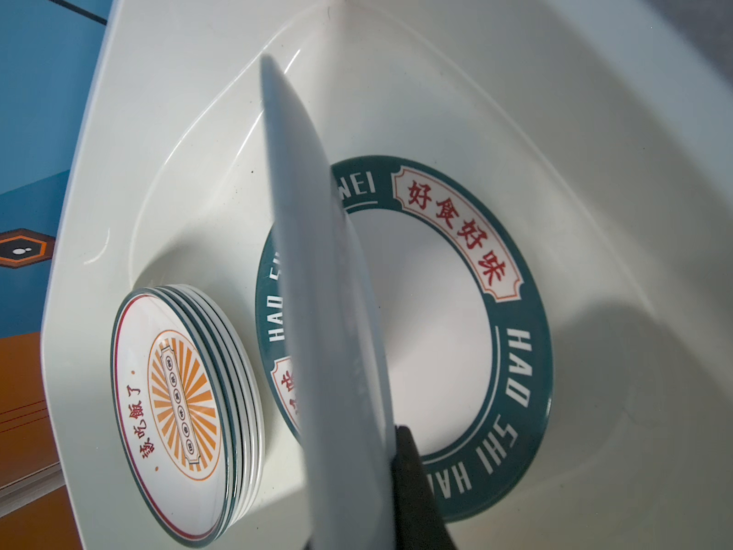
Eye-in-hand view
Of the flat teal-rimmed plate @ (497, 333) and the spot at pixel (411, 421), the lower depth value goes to the flat teal-rimmed plate @ (497, 333).
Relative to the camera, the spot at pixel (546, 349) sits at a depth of five inches.
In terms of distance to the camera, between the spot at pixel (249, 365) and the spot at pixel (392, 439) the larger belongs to the spot at pixel (249, 365).
